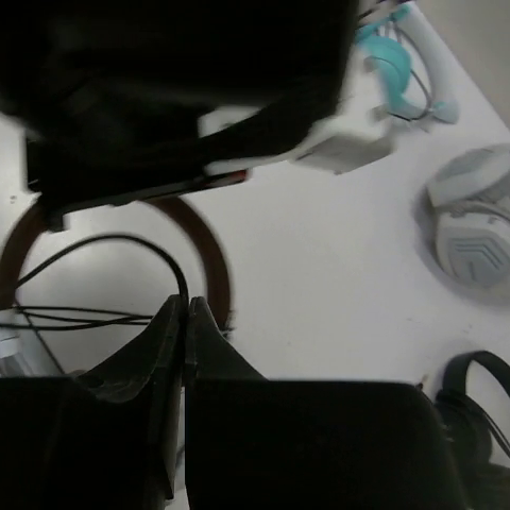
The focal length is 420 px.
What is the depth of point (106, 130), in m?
0.135
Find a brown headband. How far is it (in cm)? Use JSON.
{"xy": [31, 225], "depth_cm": 24.0}
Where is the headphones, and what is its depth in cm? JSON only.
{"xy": [480, 193], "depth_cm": 45.1}
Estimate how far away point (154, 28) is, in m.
0.073
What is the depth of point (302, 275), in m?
0.458
